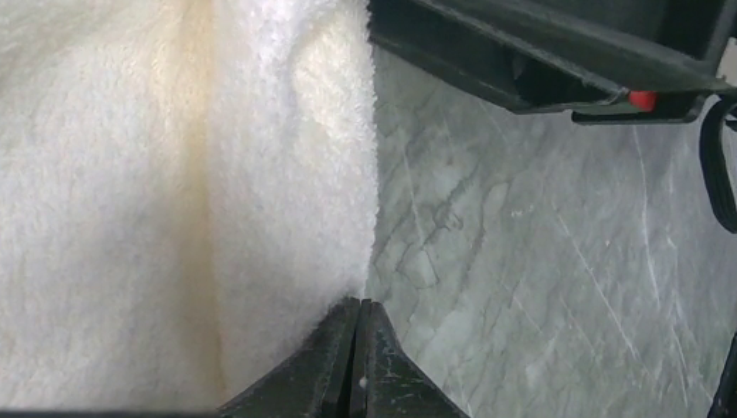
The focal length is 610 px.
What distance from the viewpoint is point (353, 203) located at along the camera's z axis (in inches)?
5.37

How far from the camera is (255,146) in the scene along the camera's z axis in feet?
0.408

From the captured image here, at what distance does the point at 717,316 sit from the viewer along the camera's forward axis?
32.7 centimetres

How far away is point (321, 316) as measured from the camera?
0.131m

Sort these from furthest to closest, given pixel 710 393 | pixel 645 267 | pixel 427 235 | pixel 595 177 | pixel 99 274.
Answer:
pixel 710 393, pixel 645 267, pixel 595 177, pixel 427 235, pixel 99 274

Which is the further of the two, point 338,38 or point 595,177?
point 595,177

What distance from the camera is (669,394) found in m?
0.280

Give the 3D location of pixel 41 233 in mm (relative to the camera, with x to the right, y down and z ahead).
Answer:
(-56, 4, 106)

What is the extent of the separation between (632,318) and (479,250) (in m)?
0.108

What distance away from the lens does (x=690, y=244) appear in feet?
1.028

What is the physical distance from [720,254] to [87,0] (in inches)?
13.58

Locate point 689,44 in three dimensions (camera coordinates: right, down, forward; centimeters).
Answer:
(6.2, -3.2, 11.7)

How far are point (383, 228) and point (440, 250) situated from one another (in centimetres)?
2.4

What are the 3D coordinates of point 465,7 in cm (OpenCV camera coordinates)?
(1.9, -3.9, 12.1)

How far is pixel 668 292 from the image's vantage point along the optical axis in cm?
28.9

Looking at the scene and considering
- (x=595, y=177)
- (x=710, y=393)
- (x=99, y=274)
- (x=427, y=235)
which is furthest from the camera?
(x=710, y=393)

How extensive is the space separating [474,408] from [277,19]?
0.132 meters

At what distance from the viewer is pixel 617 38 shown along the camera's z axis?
0.375 feet

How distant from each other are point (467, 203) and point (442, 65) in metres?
0.047

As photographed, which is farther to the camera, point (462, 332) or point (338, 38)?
point (462, 332)

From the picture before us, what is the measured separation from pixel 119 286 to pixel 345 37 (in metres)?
0.069

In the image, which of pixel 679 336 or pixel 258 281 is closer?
pixel 258 281

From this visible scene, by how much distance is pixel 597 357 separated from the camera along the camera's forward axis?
24.1cm
